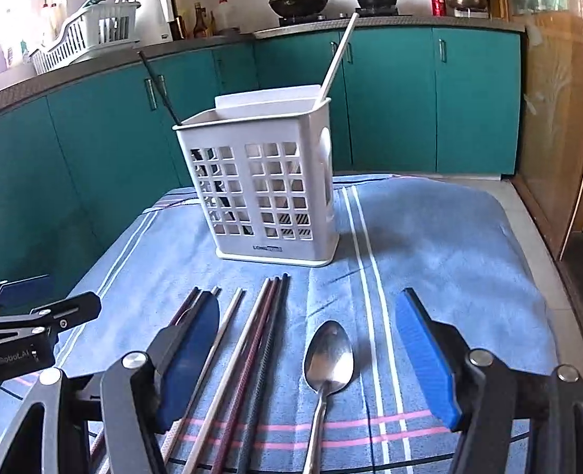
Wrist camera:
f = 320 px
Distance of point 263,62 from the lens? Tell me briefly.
Around 1390 mm.

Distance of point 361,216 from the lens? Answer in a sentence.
The camera is 379 mm from point 361,216.

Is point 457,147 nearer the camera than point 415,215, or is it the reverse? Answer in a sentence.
Point 415,215 sits closer.

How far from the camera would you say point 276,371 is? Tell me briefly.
Roughly 235 mm from the viewpoint.

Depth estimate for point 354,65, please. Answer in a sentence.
It's about 1281 mm away.

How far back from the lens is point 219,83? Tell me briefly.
Roughly 1146 mm from the viewpoint.

